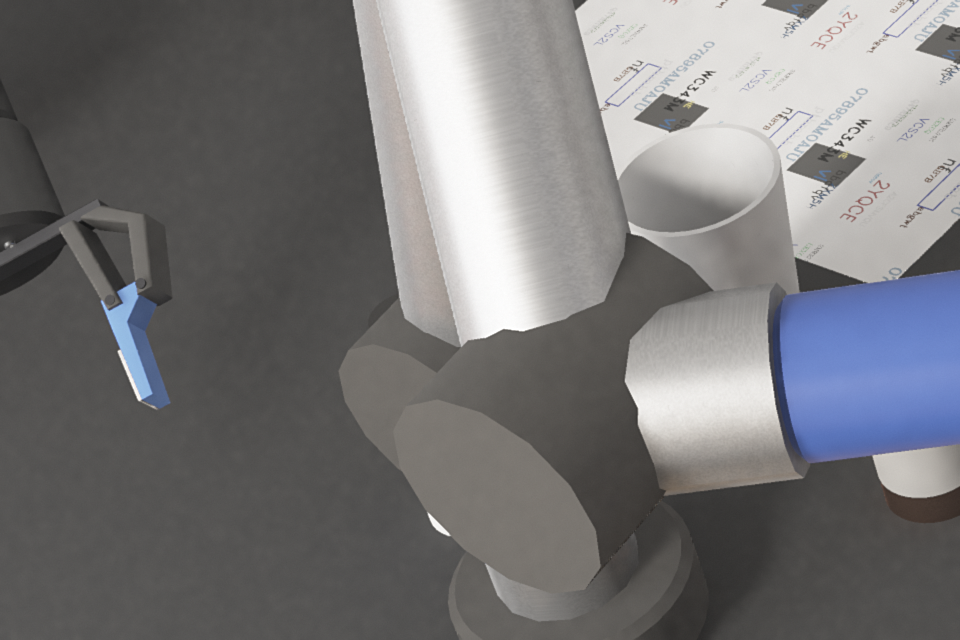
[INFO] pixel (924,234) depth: 1.58 m.
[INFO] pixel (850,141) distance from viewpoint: 1.65 m.
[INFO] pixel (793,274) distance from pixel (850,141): 0.16 m.
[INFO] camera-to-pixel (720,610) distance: 1.43 m.
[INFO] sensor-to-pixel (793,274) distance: 1.51 m.
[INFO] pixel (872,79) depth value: 1.68 m.
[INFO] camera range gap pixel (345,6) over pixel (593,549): 0.81 m.
